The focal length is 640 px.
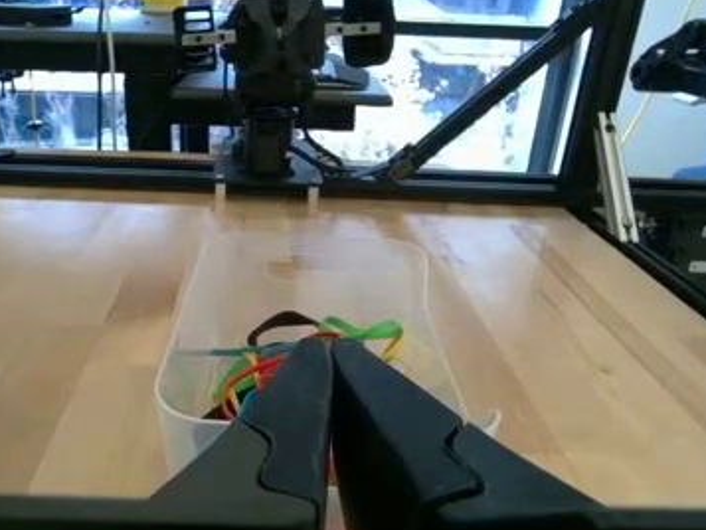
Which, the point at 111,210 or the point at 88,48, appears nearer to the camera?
the point at 111,210

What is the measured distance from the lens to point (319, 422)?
2.96 inches

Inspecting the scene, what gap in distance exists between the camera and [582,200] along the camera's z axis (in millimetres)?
797

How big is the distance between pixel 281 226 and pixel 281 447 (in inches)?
23.59

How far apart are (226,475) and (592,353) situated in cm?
45.9

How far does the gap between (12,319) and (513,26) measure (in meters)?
2.833

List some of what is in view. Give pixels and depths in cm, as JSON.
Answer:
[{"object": "bin", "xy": [295, 277], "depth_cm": 54.6}]

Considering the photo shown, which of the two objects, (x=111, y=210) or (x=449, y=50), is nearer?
(x=111, y=210)

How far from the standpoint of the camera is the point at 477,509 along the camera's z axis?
5.8 cm

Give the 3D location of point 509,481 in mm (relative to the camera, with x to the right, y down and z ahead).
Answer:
(15, 21, 64)

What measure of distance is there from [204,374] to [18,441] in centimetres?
11.8

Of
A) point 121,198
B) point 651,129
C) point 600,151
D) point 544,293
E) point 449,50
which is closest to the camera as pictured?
point 544,293

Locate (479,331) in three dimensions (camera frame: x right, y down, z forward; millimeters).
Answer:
(91, 49, 494)

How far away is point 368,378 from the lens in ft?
0.296

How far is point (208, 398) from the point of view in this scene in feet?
1.241

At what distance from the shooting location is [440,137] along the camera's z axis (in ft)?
2.623

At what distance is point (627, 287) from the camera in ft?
1.964

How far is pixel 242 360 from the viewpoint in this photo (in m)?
0.379
